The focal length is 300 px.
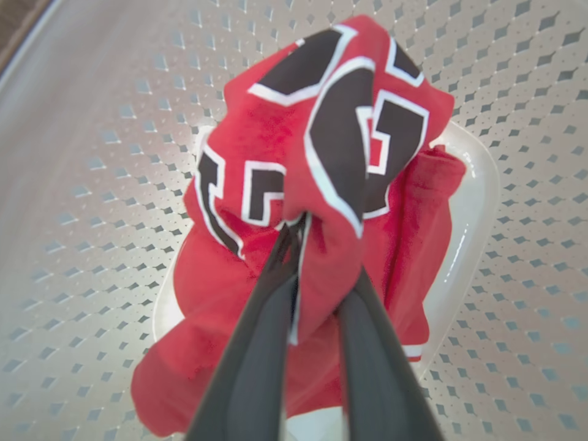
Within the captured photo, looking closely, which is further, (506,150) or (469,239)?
(469,239)

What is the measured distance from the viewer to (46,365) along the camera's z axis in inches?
5.06

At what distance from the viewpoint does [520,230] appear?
195 millimetres

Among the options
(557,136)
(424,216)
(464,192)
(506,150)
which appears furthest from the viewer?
(464,192)

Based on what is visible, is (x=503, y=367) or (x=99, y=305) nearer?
(x=99, y=305)

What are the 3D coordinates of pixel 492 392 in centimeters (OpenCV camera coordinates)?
(11.3, 9.9, 16.6)

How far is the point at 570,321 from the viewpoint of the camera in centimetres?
14.3

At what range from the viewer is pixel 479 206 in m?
0.225

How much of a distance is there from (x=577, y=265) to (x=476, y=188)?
0.295 feet

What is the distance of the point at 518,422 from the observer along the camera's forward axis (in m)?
0.144

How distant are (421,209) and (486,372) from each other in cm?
13.1

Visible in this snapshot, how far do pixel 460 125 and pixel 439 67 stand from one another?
5.0 centimetres

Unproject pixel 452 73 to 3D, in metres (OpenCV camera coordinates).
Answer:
(0.097, -0.089, 0.174)

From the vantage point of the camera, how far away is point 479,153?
214 mm

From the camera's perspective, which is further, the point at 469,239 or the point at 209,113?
the point at 469,239

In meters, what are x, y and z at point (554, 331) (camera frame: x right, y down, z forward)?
(0.136, 0.058, 0.149)

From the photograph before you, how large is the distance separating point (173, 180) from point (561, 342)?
21.6cm

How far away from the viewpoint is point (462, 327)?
0.208 m

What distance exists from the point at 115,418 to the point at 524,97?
0.274 metres

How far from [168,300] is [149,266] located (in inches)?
1.33

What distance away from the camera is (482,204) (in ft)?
0.737

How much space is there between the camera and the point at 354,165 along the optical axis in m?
0.072

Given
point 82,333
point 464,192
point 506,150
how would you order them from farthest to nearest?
1. point 464,192
2. point 506,150
3. point 82,333
